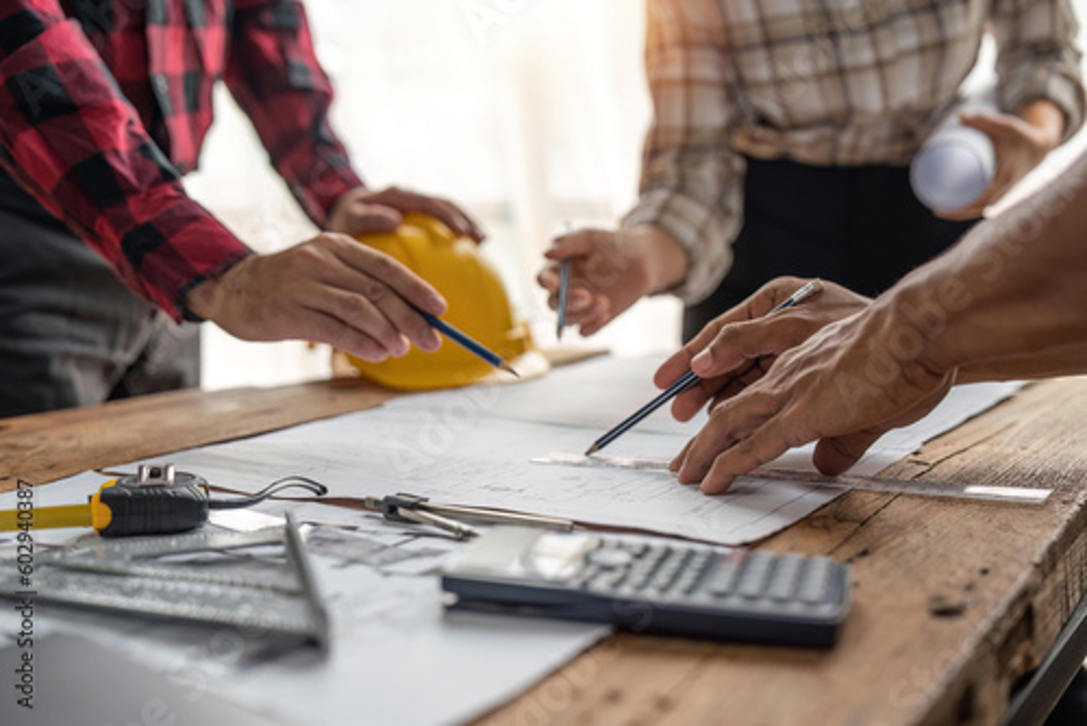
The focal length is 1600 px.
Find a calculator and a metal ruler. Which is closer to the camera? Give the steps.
Calculator: at (651, 587), depth ≈ 66.6 cm
Metal ruler: at (829, 479), depth ≈ 84.9 cm
Depths: 66.6 < 84.9
Closer to the camera: calculator
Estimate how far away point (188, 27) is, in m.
1.246
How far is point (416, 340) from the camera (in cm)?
99.7
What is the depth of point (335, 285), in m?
0.987
